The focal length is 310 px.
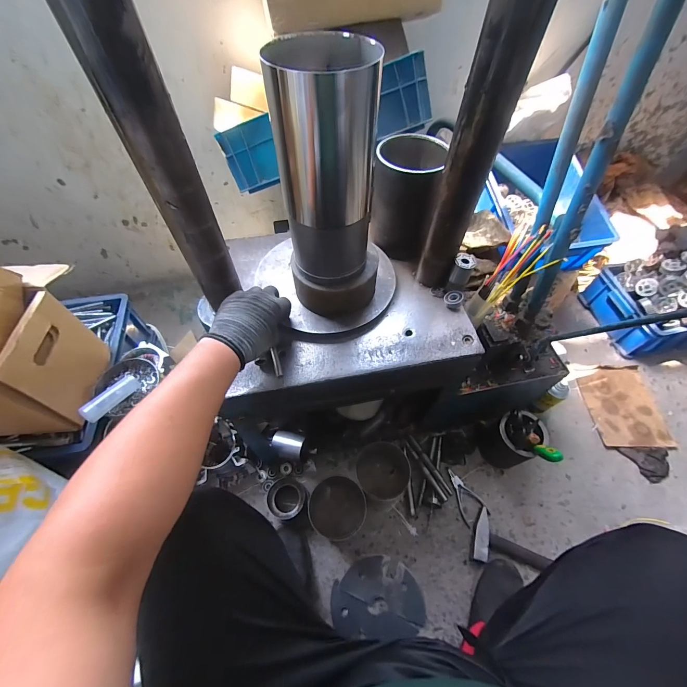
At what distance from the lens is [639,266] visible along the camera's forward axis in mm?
1005

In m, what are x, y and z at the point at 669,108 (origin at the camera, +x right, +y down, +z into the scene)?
(1.172, -0.846, 1.133)

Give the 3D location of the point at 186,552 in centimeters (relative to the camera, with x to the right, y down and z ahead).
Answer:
(-17.6, 23.5, 35.3)

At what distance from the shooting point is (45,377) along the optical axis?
1.778 feet

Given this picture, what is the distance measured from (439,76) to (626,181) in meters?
0.97

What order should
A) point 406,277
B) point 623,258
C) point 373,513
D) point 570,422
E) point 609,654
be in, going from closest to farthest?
point 609,654, point 406,277, point 373,513, point 570,422, point 623,258

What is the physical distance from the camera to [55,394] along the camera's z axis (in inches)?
22.07

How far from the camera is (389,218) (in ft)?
1.94

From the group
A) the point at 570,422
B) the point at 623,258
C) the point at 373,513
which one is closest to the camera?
the point at 373,513

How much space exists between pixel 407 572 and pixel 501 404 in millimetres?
506

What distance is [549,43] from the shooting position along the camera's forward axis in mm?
890

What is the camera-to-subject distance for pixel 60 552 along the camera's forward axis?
0.21 m

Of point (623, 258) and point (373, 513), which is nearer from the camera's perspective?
point (373, 513)

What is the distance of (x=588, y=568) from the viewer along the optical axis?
41.1 centimetres

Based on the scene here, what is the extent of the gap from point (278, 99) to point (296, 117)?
0.02 metres

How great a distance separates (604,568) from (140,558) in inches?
20.67

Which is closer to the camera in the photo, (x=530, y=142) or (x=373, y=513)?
(x=373, y=513)

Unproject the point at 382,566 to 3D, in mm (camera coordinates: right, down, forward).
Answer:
(90, 517, 729)

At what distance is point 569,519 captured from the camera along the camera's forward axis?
788 mm

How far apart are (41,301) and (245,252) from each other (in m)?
0.36

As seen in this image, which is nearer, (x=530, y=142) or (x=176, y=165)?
(x=176, y=165)

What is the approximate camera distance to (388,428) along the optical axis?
841mm

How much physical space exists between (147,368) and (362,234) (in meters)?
0.54
